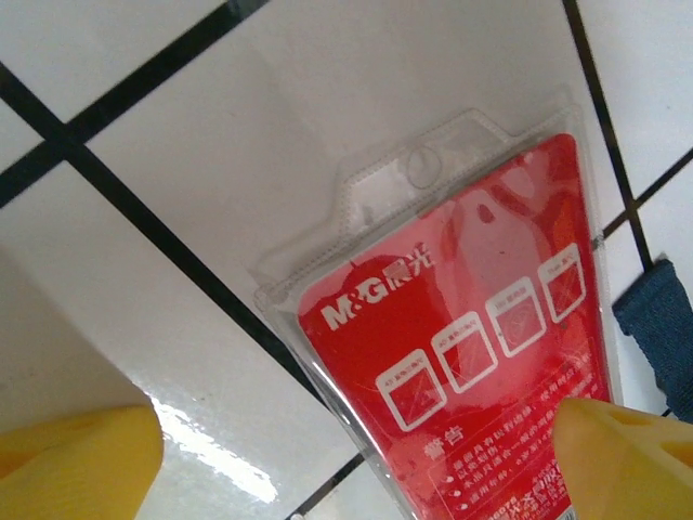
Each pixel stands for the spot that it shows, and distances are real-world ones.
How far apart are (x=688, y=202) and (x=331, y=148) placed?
0.12m

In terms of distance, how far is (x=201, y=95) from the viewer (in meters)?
0.07

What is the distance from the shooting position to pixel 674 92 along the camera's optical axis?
11.2 cm

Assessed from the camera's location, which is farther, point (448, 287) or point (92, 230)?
point (448, 287)

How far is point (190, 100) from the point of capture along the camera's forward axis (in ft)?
0.24

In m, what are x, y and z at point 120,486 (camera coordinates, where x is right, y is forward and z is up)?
(-0.042, 0.080, -0.042)

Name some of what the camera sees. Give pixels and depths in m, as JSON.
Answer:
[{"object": "red packet", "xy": [466, 326], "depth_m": 0.101}, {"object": "white tiled table", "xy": [164, 108], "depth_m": 0.071}]

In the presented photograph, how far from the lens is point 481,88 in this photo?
91mm

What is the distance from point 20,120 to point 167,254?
0.03m

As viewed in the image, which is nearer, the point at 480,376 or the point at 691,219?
the point at 480,376

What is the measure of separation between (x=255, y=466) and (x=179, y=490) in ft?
0.06

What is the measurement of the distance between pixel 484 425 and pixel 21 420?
0.335ft

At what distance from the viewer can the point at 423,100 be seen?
0.09 m

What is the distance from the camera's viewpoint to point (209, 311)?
8.5cm

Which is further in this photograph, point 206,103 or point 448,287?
point 448,287

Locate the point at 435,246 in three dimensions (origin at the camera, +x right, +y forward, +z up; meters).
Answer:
(0.020, 0.093, 0.003)

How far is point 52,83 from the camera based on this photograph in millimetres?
64

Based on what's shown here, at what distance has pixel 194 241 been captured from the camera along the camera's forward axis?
0.261 ft
